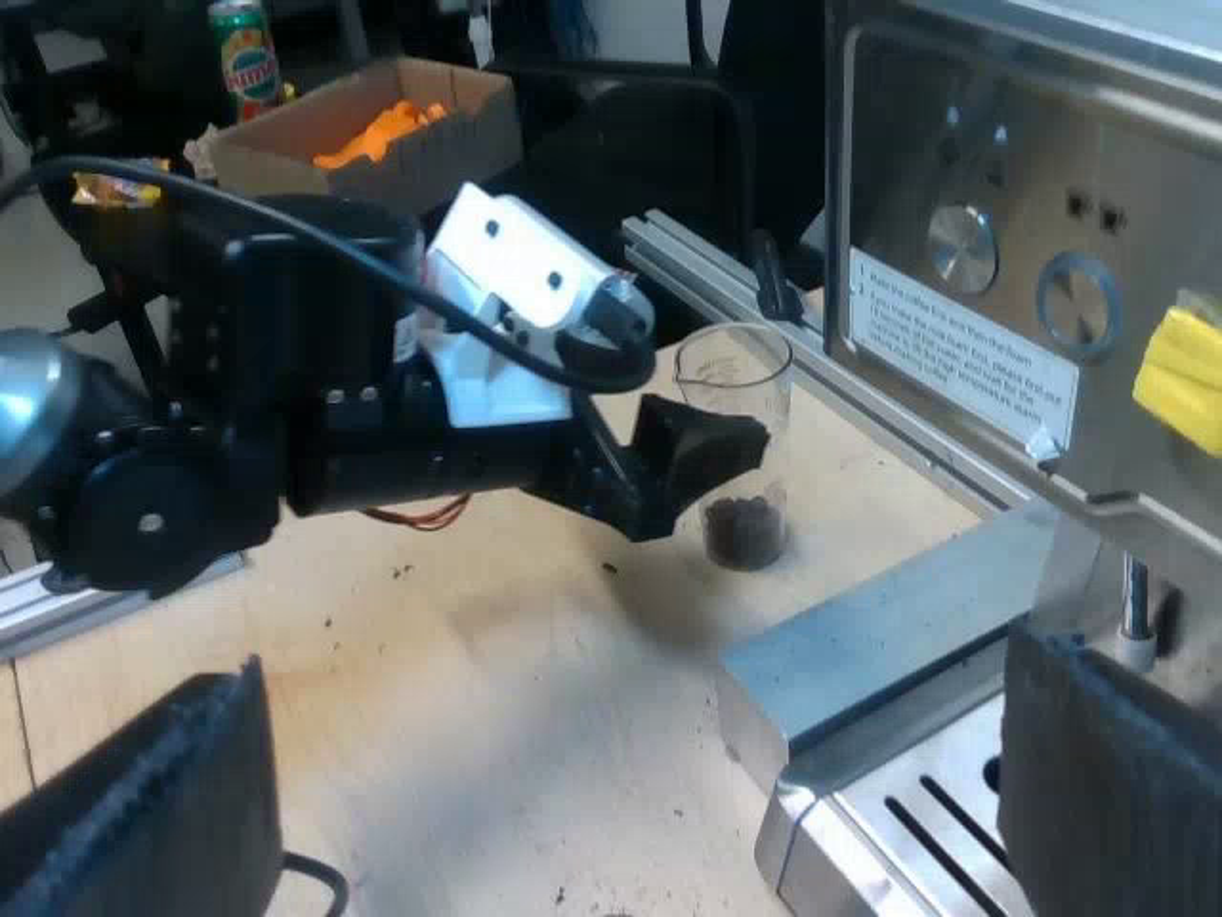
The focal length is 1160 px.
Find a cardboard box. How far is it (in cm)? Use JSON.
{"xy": [443, 169], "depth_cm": 103.4}
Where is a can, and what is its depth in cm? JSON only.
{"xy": [241, 52], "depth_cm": 110.7}
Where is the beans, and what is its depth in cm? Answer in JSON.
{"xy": [747, 526], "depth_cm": 54.9}
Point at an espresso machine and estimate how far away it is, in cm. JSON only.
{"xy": [993, 289], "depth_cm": 23.4}
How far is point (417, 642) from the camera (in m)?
0.55
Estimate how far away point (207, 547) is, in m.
0.36
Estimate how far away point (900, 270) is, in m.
0.26
